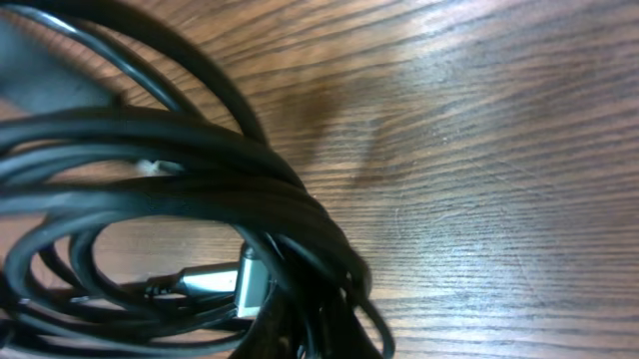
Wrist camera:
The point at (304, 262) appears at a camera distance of 0.09 m.
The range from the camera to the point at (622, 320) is 0.13 m.
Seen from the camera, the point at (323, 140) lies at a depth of 0.16 m.
